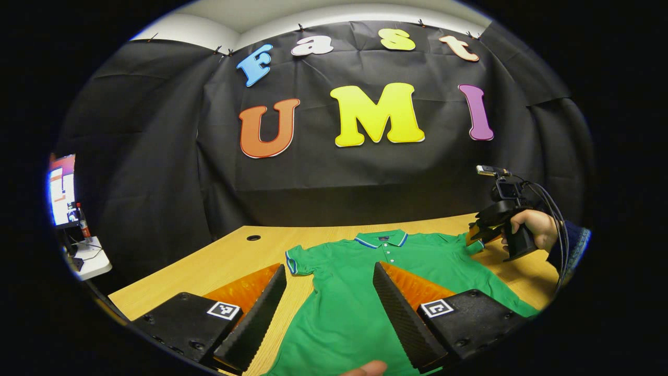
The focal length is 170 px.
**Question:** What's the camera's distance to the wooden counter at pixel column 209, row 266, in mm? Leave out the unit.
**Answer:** 307

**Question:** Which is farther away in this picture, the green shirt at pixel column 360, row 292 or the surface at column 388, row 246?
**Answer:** surface at column 388, row 246

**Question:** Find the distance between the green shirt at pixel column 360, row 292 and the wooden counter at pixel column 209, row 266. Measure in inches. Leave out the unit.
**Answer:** 15.2

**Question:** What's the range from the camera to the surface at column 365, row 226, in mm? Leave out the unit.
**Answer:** 625

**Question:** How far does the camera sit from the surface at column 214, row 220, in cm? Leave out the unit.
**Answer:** 70.6

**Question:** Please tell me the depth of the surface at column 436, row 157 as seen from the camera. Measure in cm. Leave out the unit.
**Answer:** 57.0

